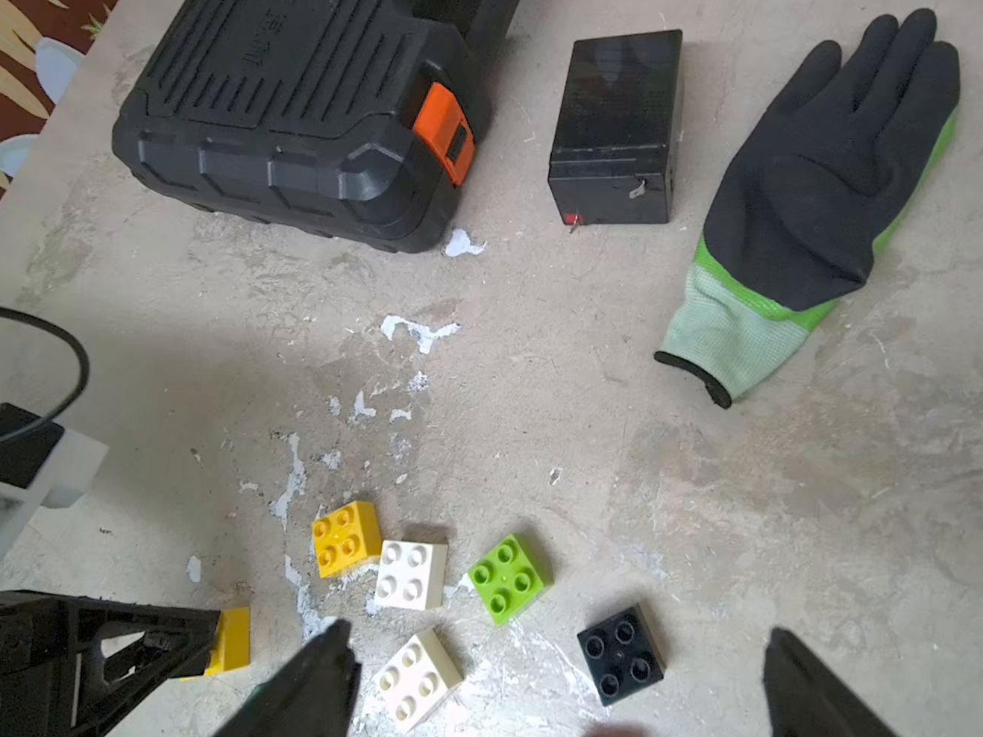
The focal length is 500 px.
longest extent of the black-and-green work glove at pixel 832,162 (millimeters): 244
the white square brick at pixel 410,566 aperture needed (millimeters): 37
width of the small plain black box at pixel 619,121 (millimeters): 71
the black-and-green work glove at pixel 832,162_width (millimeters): 94
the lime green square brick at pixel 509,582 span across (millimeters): 34
